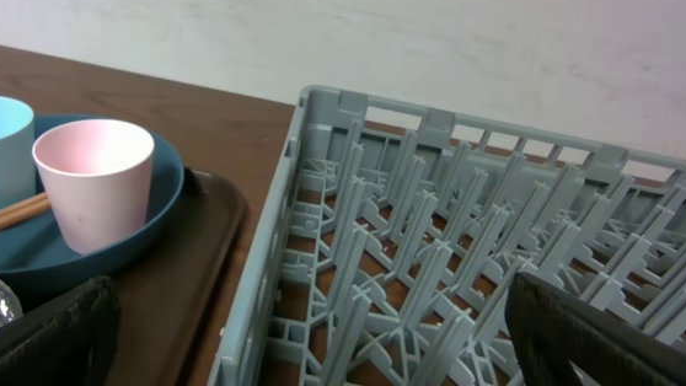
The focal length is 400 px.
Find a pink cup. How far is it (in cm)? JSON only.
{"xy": [92, 153], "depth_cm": 30.3}
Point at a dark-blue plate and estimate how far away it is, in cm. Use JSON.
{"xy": [25, 255], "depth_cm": 28.4}
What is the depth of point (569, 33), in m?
0.52
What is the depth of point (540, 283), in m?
0.09
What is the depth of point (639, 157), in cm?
39.9
